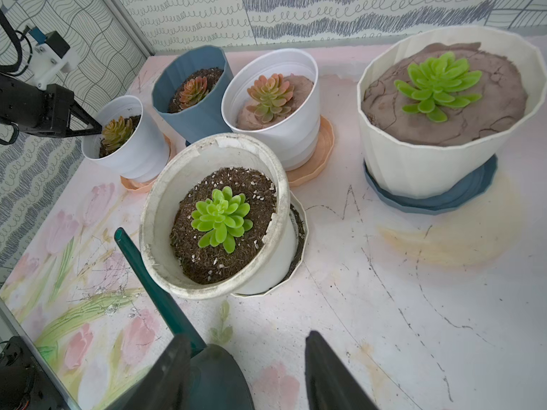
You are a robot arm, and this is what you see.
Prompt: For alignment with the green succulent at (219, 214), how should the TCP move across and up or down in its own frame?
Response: left by 27 millimeters, down by 28 millimeters

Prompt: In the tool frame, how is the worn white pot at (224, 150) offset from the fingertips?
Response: left by 25 millimeters, up by 20 millimeters, forward by 215 millimeters

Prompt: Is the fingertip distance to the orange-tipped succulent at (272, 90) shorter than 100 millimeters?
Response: nope

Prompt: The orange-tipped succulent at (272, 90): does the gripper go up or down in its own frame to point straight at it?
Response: up

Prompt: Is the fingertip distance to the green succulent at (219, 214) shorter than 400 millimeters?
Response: yep

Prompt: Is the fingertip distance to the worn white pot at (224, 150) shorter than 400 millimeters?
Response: yep

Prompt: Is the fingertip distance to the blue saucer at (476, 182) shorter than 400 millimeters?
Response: yep

